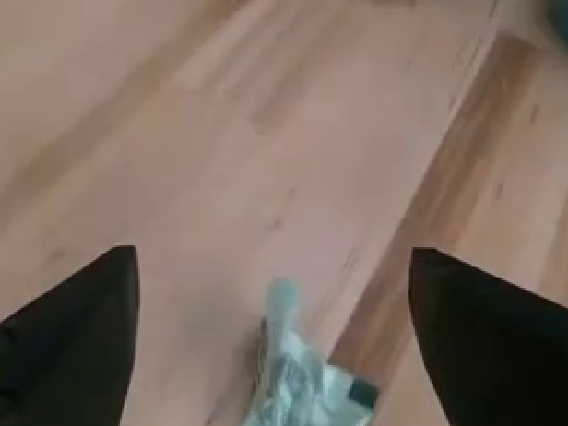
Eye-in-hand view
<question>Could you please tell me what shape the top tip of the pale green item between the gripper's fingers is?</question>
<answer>Rounded</answer>
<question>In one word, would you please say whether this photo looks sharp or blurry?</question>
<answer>Blurry</answer>
<question>What's the distance from my viewpoint to the crumpled green-and-white Stevia packet seen at column 301, row 397? No need to be exact.</question>
<answer>about 143 millimeters</answer>
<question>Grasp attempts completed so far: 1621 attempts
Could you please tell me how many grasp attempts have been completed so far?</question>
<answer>1621 attempts</answer>
<question>Is the spot at pixel column 307, row 150 or the spot at pixel column 428, row 419 the nearer one?</question>
<answer>the spot at pixel column 428, row 419</answer>
<question>Tell me the distance from the camera to the spot at pixel column 428, row 185. No need to be exact.</question>
<answer>about 198 millimeters</answer>
<question>Could you estimate how far the spot at pixel column 34, row 327 is from the camera? No need to be exact.</question>
<answer>about 71 millimeters</answer>
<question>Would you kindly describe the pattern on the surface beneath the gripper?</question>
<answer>It has a wood-grain pattern with lighter and darker brown streaks.</answer>
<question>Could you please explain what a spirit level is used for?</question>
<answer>A spirit level is used to check whether a surface is perfectly horizontal or vertical.</answer>
